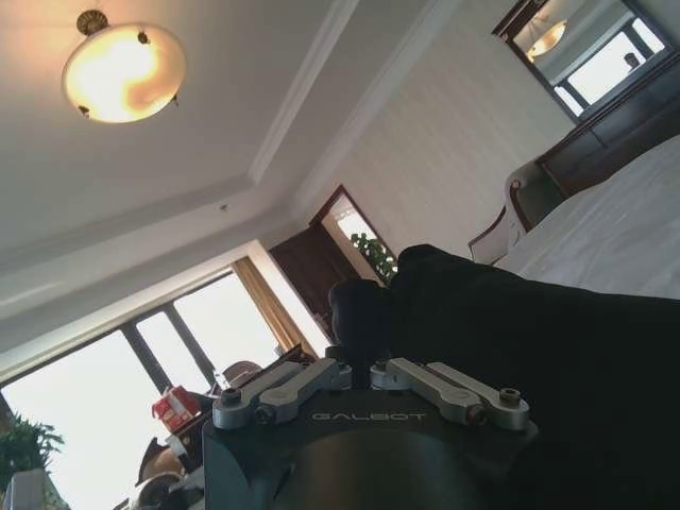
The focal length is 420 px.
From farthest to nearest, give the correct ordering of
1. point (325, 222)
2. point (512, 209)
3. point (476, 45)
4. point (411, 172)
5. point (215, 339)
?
point (325, 222), point (215, 339), point (411, 172), point (476, 45), point (512, 209)

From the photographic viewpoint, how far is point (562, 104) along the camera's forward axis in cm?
300.1

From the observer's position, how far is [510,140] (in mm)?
3378

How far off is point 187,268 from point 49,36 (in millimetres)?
2798

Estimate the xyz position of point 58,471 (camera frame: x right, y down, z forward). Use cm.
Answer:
(-240.1, 184.7, 357.5)

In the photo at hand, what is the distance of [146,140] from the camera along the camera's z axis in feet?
9.389

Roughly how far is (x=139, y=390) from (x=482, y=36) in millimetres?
4430

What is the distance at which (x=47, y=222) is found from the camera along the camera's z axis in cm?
295.5

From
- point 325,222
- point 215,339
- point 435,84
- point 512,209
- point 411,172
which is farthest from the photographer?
point 325,222

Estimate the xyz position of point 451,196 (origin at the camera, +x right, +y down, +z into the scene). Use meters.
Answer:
(1.089, -0.591, 3.933)

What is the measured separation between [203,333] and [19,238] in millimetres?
2079

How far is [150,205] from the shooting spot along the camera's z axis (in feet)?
11.883

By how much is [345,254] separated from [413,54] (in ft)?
7.957

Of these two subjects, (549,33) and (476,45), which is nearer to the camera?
(549,33)

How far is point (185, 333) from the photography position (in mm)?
4371

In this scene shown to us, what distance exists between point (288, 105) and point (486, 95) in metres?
1.636

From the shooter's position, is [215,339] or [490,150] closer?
[490,150]

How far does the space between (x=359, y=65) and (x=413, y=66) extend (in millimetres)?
537

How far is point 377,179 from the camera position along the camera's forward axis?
14.583 ft

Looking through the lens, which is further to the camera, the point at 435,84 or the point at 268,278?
the point at 268,278

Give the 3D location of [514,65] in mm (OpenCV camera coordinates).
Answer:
(1366, -1477, 3152)

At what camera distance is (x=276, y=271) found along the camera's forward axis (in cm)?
480.3

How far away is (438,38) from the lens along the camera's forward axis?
3461 millimetres
